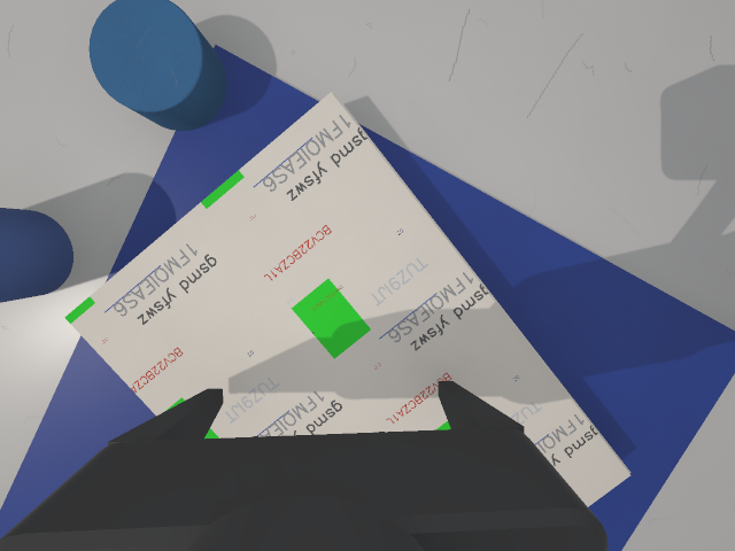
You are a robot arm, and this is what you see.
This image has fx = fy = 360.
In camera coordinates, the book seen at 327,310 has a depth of 15.8 cm.
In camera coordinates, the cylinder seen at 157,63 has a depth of 13.8 cm.
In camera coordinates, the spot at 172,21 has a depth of 13.6 cm.
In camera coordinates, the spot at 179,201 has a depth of 16.8 cm.
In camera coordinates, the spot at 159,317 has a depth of 15.7 cm.
